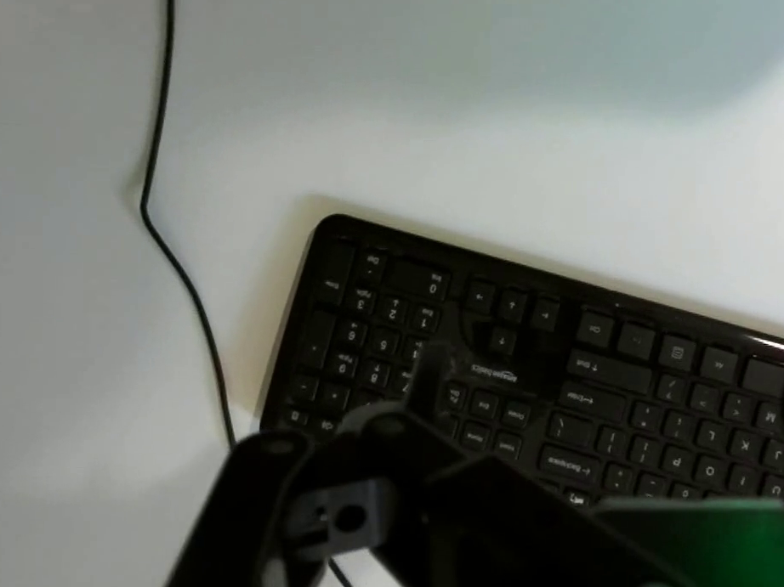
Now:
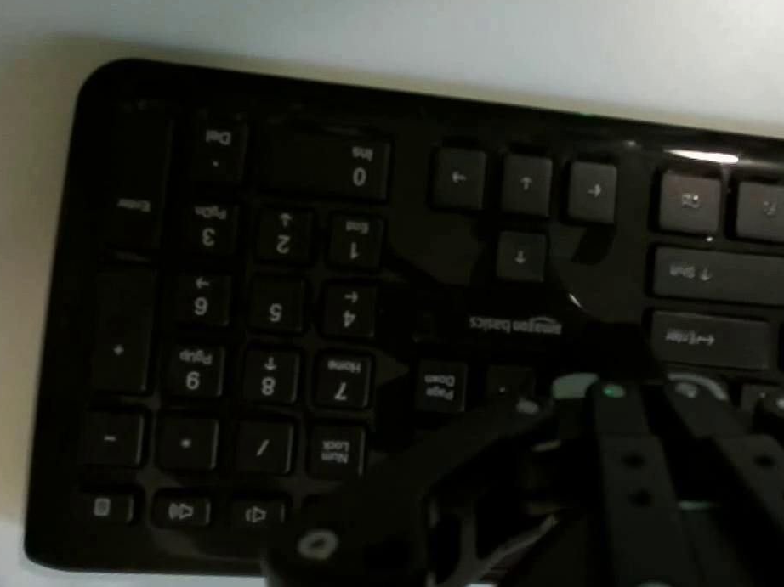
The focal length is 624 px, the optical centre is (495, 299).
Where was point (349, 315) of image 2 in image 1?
[416, 352]
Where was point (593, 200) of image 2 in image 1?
[543, 319]
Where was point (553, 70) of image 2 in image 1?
[542, 245]
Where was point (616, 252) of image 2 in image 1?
[551, 347]
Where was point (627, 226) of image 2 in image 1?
[559, 335]
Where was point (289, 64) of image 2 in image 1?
[412, 222]
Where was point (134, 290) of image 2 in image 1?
[325, 322]
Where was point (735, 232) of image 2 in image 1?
[616, 348]
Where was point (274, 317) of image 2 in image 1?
[382, 347]
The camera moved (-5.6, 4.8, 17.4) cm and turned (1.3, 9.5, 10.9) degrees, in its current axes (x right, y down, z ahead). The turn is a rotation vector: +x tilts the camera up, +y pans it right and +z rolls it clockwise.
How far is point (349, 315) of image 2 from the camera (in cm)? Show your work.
In image 1: (416, 352)
Lens distortion: small
Corrected for the turn = (416, 352) rotated by (-1.3, -9.5, -10.9) degrees = (321, 393)
Disparity in y = 393 - 315 = 78 px
Pixels from centre = 393 - 299 = 94 px
Depth = (focal length * move down - pixels from centre * move ahead) / disparity = (624 * 4.8 - 94 * 17.4) / 78 = (2995.2 - 1635.6) / 78 = 1359.6 / 78 = 17.4 cm
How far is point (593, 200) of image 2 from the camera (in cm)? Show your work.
In image 1: (543, 319)
Lens distortion: small
Corrected for the turn = (543, 319) rotated by (-1.3, -9.5, -10.9) degrees = (444, 334)
Disparity in x = 444 - 593 = -149 px
Pixels from centre = 444 - 495 = -51 px
Depth = (focal length * move right - pixels from centre * move ahead) / disparity = (624 * (-5.6) - (-51) * 17.4) / (-149) = (-3494.4 - (-887.4)) / (-149) = -2607 / (-149) = 17.5 cm
